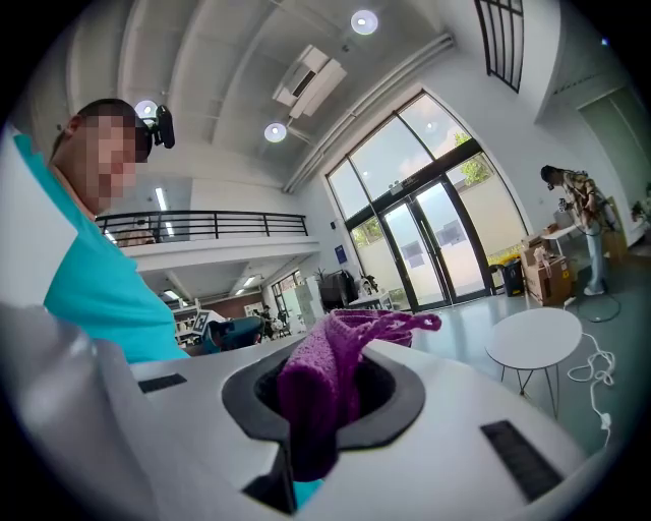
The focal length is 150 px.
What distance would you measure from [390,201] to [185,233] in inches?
186.09

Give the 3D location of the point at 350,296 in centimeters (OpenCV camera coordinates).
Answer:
(56.0, 100.3, 364.0)

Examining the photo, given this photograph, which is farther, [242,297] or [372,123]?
[242,297]

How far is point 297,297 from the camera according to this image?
16.322ft

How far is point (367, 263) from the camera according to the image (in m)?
3.980

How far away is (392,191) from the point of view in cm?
320.4

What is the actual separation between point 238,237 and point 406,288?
13.766 ft

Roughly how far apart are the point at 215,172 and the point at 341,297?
490.6 centimetres

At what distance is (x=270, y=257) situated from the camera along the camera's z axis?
3720mm

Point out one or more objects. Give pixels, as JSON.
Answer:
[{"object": "table", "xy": [534, 339]}]

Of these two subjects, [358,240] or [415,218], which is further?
[358,240]

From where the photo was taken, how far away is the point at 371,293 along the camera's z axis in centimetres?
310.5

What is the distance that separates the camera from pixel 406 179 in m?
2.921

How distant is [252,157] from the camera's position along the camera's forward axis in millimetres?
4331

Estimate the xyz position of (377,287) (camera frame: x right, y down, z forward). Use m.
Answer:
(1.303, 0.823, 3.797)

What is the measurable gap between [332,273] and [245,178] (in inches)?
153.09

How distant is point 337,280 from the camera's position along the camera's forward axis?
3818 millimetres

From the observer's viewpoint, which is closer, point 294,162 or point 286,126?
point 286,126
